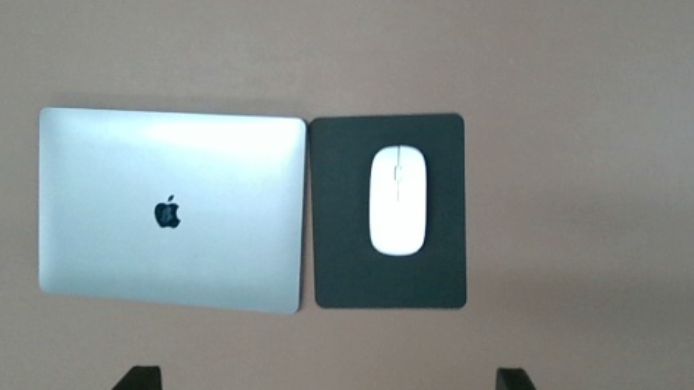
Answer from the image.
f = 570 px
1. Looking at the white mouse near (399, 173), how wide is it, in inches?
2.3
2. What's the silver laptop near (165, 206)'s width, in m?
0.209
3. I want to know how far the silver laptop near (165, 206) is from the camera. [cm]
62.2
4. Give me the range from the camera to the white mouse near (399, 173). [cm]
58.8
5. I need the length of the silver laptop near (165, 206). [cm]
30.2
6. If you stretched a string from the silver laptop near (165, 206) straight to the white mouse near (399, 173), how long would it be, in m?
0.260
